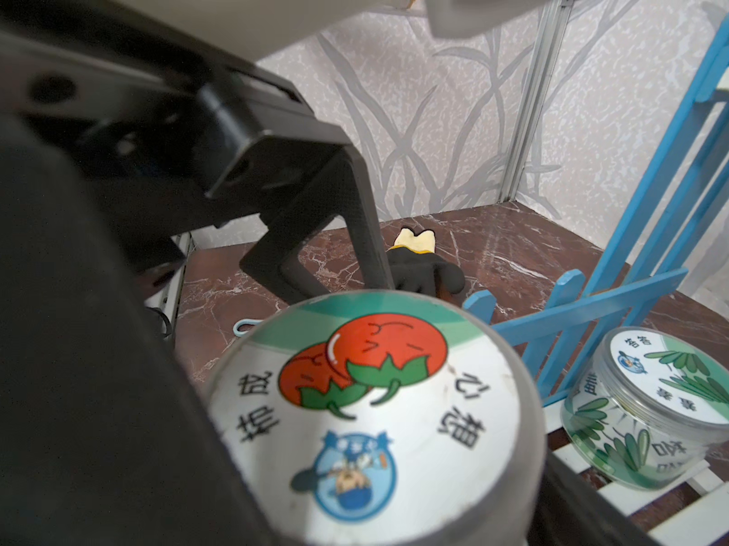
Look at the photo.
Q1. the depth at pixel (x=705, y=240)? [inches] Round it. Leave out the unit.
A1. 18

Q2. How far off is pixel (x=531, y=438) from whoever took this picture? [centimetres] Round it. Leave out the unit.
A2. 6

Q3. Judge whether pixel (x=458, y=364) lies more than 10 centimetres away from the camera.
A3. no

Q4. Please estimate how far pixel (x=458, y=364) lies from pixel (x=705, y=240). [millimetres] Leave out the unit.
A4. 620

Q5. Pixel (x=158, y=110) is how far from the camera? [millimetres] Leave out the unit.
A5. 61

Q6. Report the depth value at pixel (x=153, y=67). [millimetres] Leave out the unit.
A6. 58

